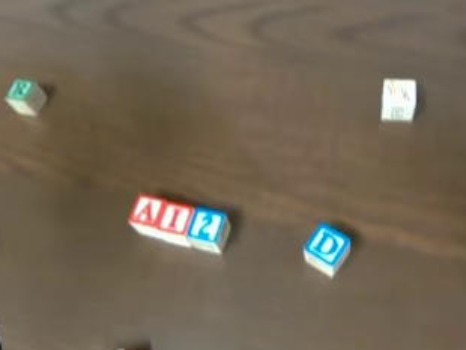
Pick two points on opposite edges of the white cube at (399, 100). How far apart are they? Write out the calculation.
Actual size ≈ 4.0 cm
Edges: (399, 80), (399, 120)
Apparent size = 120 - 80 = 40 px
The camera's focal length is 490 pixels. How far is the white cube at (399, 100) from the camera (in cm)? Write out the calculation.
Distance from the camera = focal length × actual size / apparent size = 490 × 4.0 / 40 = 49.0 cm
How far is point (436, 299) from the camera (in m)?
0.41
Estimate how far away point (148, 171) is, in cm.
52.1
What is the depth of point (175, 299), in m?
0.45
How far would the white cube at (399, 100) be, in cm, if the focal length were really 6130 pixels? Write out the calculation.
Distance from the camera = focal length × actual size / apparent size = 6130 × 4.0 / 40 = 613.0 cm
